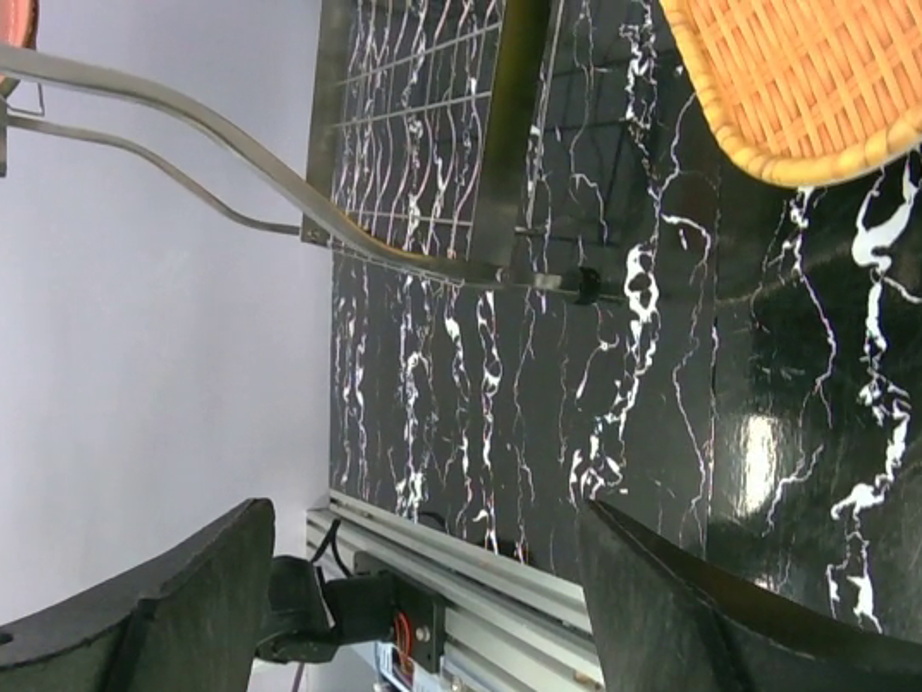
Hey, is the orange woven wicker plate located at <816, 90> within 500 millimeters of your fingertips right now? yes
